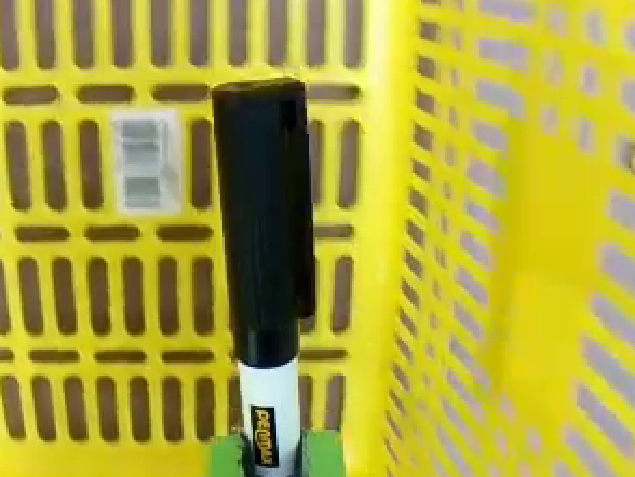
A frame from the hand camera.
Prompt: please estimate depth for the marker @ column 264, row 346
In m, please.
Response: About 0.131 metres from the camera.

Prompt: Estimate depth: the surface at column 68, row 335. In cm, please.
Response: The surface at column 68, row 335 sits about 30.1 centimetres away.

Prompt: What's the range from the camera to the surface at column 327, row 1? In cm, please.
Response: That's 27.0 centimetres.

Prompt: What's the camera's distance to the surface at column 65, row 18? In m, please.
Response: It's 0.257 metres away.

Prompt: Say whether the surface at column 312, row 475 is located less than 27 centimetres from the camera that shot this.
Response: Yes

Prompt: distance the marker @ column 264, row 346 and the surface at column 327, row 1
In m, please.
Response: approx 0.174 metres

